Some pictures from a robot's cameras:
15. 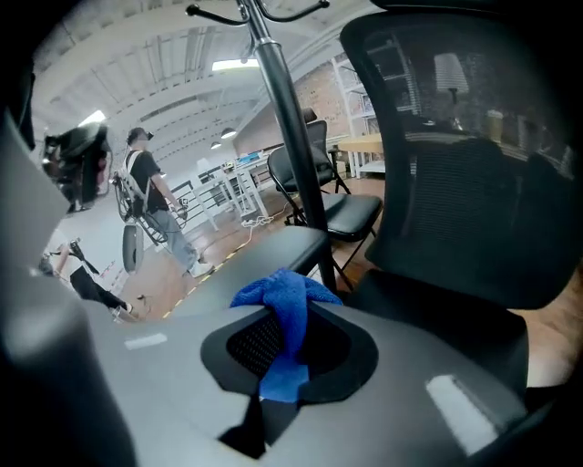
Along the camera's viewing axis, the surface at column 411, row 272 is 0.21m out.
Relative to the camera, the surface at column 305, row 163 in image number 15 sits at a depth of 0.25m.
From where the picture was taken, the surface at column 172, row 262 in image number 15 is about 1.67m away.
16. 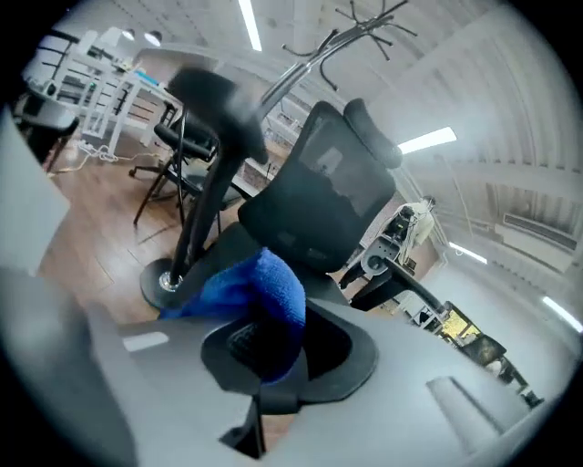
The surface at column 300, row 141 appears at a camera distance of 0.41m.
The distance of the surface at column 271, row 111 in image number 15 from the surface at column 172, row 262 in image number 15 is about 4.49m.
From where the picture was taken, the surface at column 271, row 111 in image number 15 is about 3.30m away.
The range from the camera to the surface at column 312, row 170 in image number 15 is 0.26m.
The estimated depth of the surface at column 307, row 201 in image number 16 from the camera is 0.46m.
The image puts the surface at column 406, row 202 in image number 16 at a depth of 3.02m.
